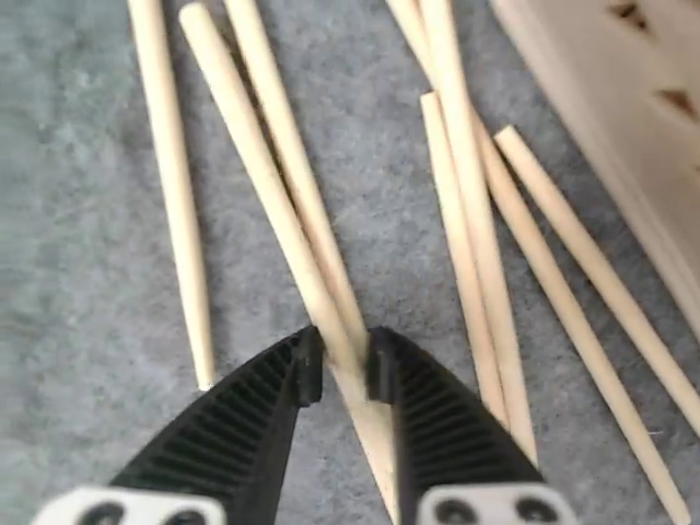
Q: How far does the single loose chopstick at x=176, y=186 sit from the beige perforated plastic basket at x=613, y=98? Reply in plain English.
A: Measured point to point, the beige perforated plastic basket at x=613, y=98 and the single loose chopstick at x=176, y=186 are 8.9 centimetres apart.
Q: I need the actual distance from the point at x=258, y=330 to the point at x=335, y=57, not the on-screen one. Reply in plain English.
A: The distance from the point at x=258, y=330 to the point at x=335, y=57 is 6.2 centimetres.
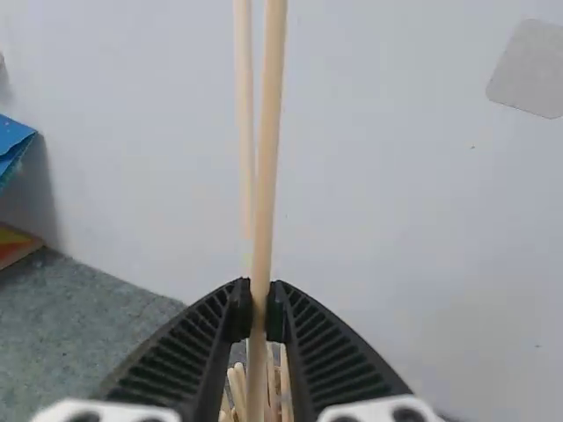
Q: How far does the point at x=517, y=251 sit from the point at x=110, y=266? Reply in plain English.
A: Measured point to point, the point at x=110, y=266 and the point at x=517, y=251 are 49.4 centimetres apart.
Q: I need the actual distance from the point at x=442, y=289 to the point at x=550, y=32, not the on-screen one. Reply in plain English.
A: The distance from the point at x=442, y=289 to the point at x=550, y=32 is 22.6 centimetres.
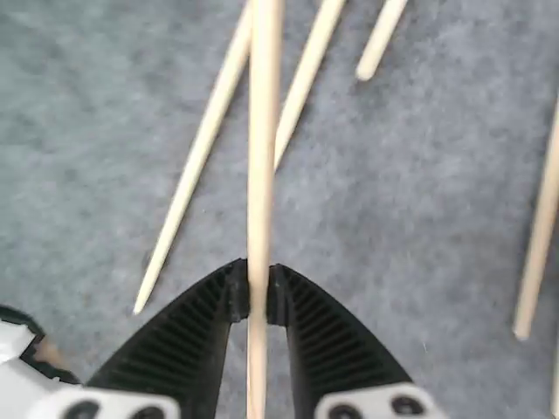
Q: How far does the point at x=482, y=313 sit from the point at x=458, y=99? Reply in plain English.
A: Measured point to point, the point at x=458, y=99 and the point at x=482, y=313 are 10.2 centimetres apart.
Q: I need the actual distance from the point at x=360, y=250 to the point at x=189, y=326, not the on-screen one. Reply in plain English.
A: The distance from the point at x=360, y=250 to the point at x=189, y=326 is 8.9 centimetres.
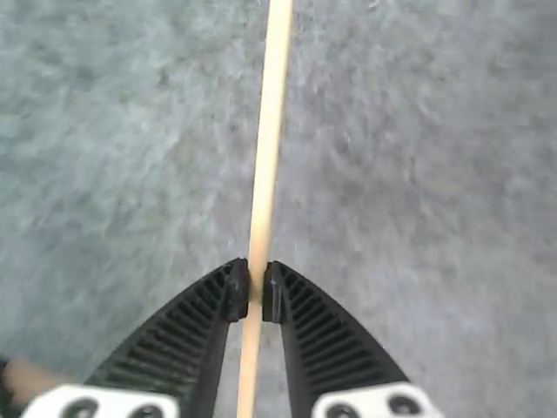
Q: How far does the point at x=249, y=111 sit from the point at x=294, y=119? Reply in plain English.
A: Measured point to point, the point at x=294, y=119 and the point at x=249, y=111 are 1.9 centimetres apart.
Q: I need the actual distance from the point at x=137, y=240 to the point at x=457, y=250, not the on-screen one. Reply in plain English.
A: The distance from the point at x=137, y=240 to the point at x=457, y=250 is 15.1 centimetres.
